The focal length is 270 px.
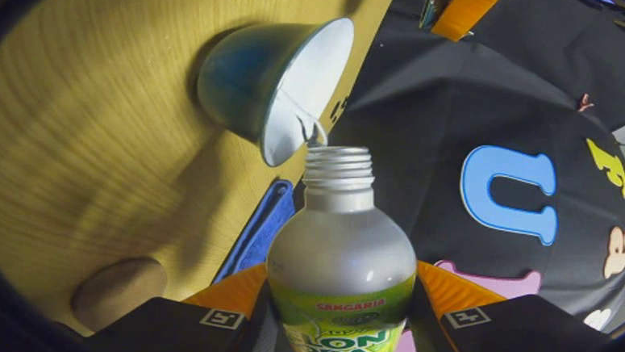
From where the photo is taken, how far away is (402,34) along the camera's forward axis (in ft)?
1.752

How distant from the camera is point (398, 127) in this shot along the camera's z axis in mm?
577

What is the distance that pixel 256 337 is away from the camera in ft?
0.239

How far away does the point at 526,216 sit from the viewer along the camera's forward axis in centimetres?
44.4

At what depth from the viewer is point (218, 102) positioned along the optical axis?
9.3 cm

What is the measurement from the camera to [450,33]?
0.157m

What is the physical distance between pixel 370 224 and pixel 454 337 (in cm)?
5.8

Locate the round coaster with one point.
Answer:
(119, 287)

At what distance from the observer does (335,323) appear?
0.291ft

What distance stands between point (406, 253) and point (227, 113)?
0.096m

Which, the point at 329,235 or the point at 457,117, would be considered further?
the point at 457,117

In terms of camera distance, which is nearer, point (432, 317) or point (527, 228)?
point (432, 317)

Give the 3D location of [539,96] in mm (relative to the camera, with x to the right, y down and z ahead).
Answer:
(640, -252, 480)

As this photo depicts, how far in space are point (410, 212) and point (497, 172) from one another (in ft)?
0.809

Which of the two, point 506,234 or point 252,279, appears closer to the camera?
point 252,279

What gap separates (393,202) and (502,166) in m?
0.291

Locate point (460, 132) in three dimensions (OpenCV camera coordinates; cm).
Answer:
(34.4, -11.5, 52.2)

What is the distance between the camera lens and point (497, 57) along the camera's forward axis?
0.456 metres
